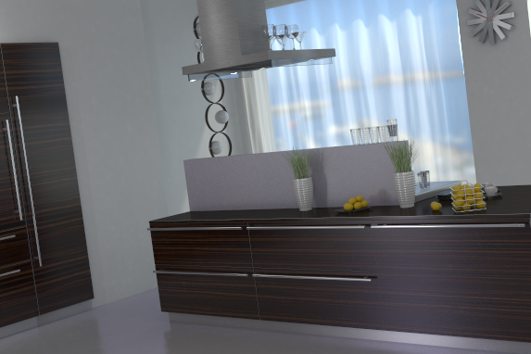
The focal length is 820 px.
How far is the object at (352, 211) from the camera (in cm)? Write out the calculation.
Opposite edges: (336, 211), (369, 210)
Actual span: about 23.2 cm
Apparent span = sqrt((369 - 336)^2 + (211 - 210)^2) = 33 px
Depth = focal length * actual span / apparent span = 820 * 23.2 / 33 = 576.5 cm
